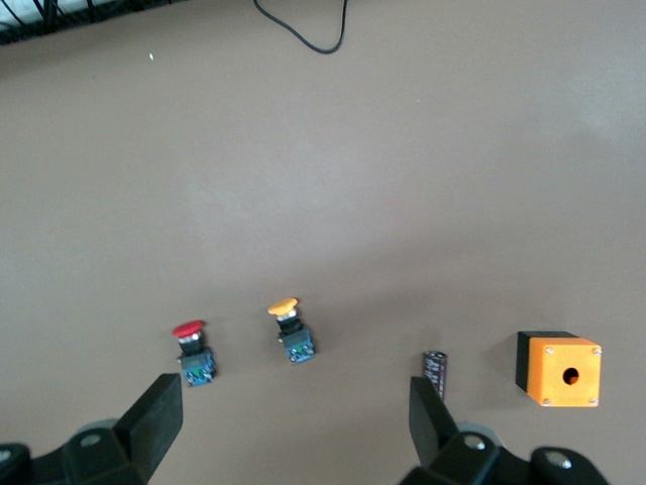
whats the distance to the red-capped button seen at <187, 328> from the gripper fingers
(Unit: cm) -> 38.4
Would you need to slide right to line up with the yellow-capped button seen at <286, 305>? Reply YES or NO. -> NO
How far is the yellow-capped button seen at <286, 305> in front of your fingers, counting only the direction they point in cm? -> 33.1
